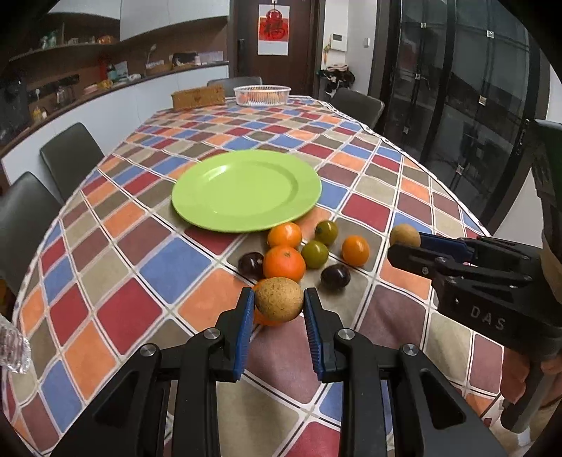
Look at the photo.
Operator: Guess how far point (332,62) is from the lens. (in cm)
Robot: 173.0 cm
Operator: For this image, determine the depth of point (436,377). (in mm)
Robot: 45 mm
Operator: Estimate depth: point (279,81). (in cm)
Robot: 198.9 cm
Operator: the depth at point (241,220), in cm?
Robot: 25.3 cm
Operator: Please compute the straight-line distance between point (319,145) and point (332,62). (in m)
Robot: 2.172 m
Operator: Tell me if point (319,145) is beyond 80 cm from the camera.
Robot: No
